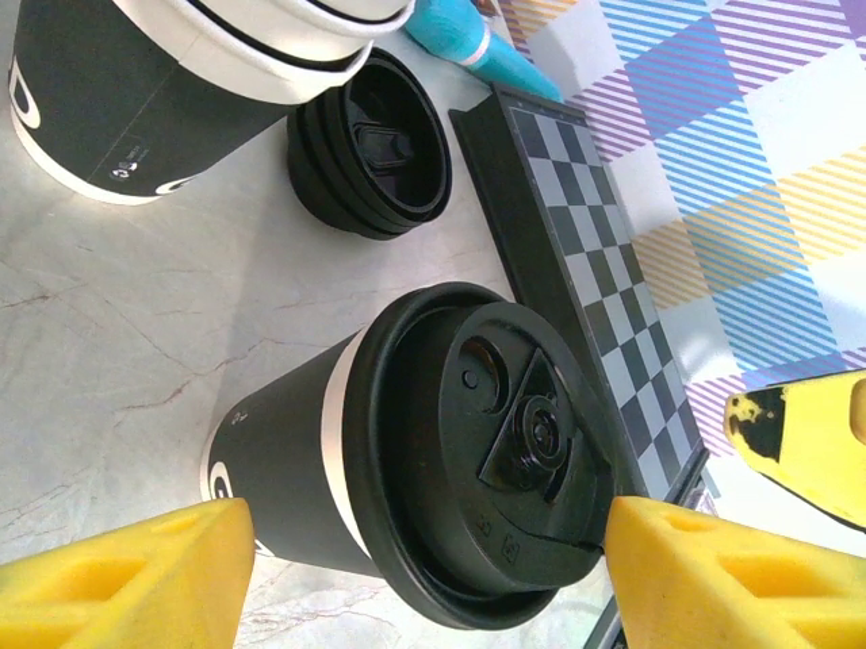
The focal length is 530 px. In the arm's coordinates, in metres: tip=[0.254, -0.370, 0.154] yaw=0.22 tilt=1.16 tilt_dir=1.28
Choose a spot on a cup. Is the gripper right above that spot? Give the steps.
Cup: at (428, 459)
Going straight down, the gripper lands at: (126, 562)
Offset right in the image ≈ 0.008 m
Offset up in the image ≈ 0.015 m
Image right, in the arm's axes = (cos(yaw), sin(yaw)) = (cos(0.22), sin(0.22)) = (0.976, 0.218)
Image up, in the arm's axes = (-sin(yaw), cos(yaw)) = (-0.218, 0.976)
Move = offset right × image right + offset up × image up = 0.008 × (0.976, 0.218) + 0.015 × (-0.218, 0.976) = (0.005, 0.016) m
New position = tip + move = (0.254, -0.370) + (0.005, 0.016) = (0.259, -0.354) m
Distance to move = √(0.005² + 0.016²) = 0.017 m
Lined up (within 0.02 m)? 0.017 < 0.02, so yes
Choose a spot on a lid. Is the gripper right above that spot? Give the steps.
Lid: at (482, 440)
Going straight down, the gripper lands at: (126, 562)
Offset right in the image ≈ 0.023 m
Offset up in the image ≈ 0.021 m
Image right, in the arm's axes = (cos(yaw), sin(yaw)) = (cos(0.22), sin(0.22)) = (0.976, 0.218)
Image up, in the arm's axes = (-sin(yaw), cos(yaw)) = (-0.218, 0.976)
Move = offset right × image right + offset up × image up = 0.023 × (0.976, 0.218) + 0.021 × (-0.218, 0.976) = (0.018, 0.026) m
New position = tip + move = (0.254, -0.370) + (0.018, 0.026) = (0.272, -0.344) m
Distance to move = √(0.018² + 0.026²) = 0.032 m
Lined up (within 0.02 m)? 0.032 ≥ 0.02, so no
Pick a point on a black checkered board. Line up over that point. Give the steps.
Black checkered board: at (642, 372)
Going straight down, the gripper lands at: (126, 562)
Offset right in the image ≈ 0.350 m
Offset up in the image ≈ 0.154 m
Image right, in the arm's axes = (cos(yaw), sin(yaw)) = (cos(0.22), sin(0.22)) = (0.976, 0.218)
Image up, in the arm's axes = (-sin(yaw), cos(yaw)) = (-0.218, 0.976)
Move = offset right × image right + offset up × image up = 0.350 × (0.976, 0.218) + 0.154 × (-0.218, 0.976) = (0.308, 0.227) m
New position = tip + move = (0.254, -0.370) + (0.308, 0.227) = (0.562, -0.143) m
Distance to move = √(0.308² + 0.227²) = 0.383 m
Lined up before moving (within 0.02 m)? 0.383 ≥ 0.02, so no
